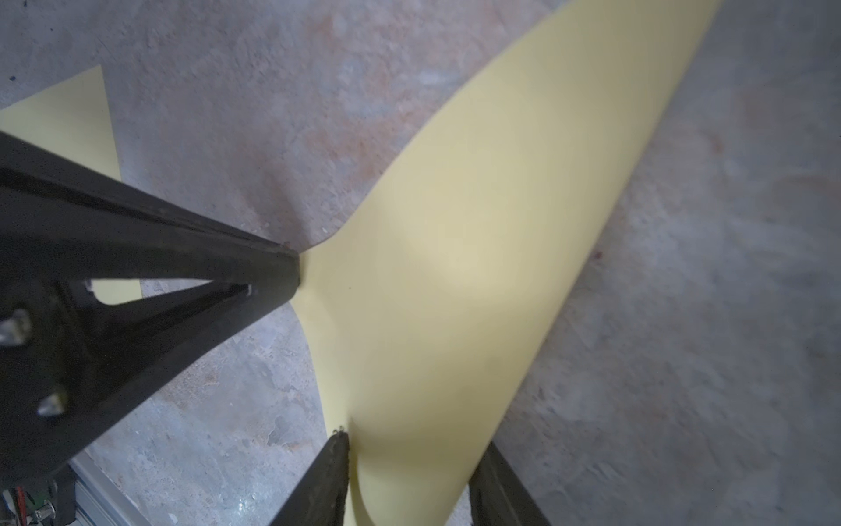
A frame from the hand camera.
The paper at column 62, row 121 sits 24.2 cm from the gripper's fingertips.
